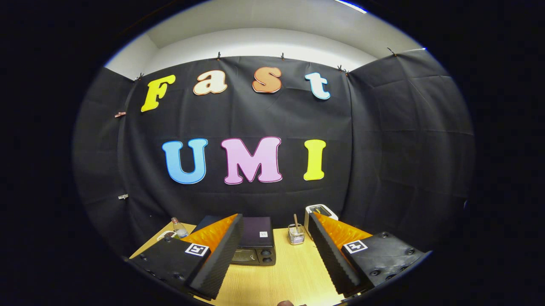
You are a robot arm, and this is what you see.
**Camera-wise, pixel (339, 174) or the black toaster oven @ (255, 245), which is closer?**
The closer one is the black toaster oven @ (255, 245).

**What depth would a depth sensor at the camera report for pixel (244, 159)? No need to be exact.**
78 centimetres, roughly.

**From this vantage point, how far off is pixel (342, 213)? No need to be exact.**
Maybe 95 centimetres.

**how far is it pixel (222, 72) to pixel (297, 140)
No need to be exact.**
I get 74 centimetres.

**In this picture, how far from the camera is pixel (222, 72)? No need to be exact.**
Depth: 70 centimetres.

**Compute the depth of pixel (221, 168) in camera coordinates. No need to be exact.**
It's roughly 76 centimetres from the lens.

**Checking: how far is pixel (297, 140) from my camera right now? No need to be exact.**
The camera is 83 centimetres from pixel (297, 140).

